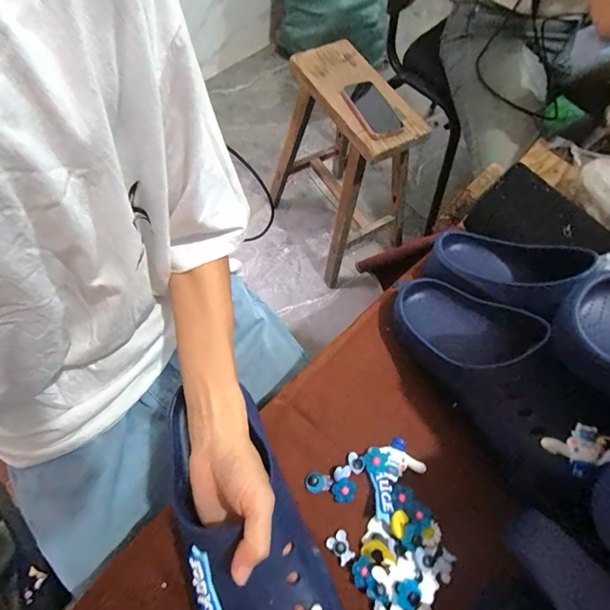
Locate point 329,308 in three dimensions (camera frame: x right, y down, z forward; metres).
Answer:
(0.080, 0.011, 1.161)

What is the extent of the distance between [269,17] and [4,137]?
1.963 m

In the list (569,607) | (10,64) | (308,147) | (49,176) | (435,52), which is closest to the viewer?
(10,64)

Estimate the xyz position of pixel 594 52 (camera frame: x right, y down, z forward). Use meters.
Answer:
(0.507, -0.441, 0.638)

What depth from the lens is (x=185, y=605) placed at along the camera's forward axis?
33.0cm

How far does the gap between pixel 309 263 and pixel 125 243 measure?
3.251ft

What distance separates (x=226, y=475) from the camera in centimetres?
27.8

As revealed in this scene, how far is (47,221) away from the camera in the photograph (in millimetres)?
223

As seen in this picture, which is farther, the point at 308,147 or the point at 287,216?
the point at 308,147

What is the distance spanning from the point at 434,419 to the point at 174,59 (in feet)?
1.308

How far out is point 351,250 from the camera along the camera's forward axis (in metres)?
1.262

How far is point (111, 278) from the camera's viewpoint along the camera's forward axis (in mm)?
290

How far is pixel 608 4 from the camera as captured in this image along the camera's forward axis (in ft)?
2.260

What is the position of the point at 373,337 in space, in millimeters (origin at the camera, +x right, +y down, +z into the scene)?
(85, 40, 453)

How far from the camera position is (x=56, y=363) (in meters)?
0.344

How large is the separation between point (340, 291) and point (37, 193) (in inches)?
40.01

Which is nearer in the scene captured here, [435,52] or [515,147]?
[515,147]

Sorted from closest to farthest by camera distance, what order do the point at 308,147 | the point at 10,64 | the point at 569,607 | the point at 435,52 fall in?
1. the point at 10,64
2. the point at 569,607
3. the point at 435,52
4. the point at 308,147

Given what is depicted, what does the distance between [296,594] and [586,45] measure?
927mm

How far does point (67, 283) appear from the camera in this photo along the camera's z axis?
11.32 inches

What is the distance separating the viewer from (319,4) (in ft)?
5.078

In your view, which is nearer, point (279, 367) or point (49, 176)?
point (49, 176)

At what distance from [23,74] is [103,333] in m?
0.225
